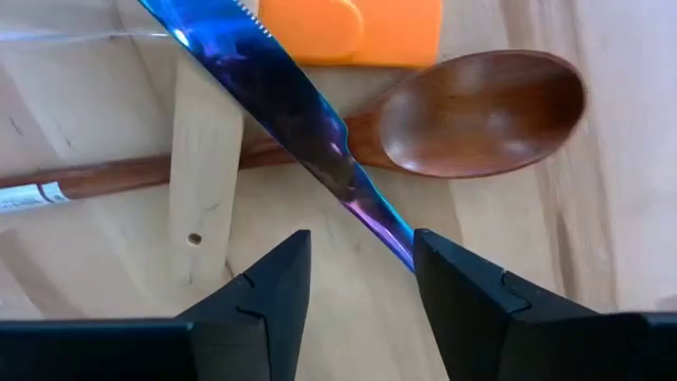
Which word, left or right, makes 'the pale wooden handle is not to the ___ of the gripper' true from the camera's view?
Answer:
right
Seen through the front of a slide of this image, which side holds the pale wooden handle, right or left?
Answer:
left
